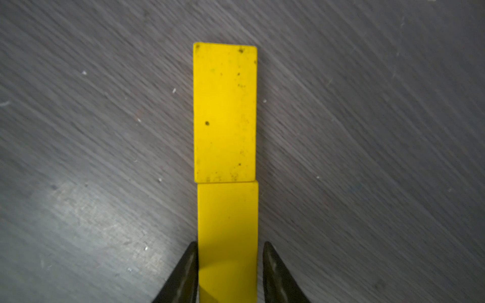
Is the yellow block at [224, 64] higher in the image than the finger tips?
yes
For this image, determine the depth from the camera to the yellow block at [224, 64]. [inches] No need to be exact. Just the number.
3
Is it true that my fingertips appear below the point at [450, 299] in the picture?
no
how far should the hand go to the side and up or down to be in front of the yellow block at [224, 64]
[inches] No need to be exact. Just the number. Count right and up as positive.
(+0, +3)
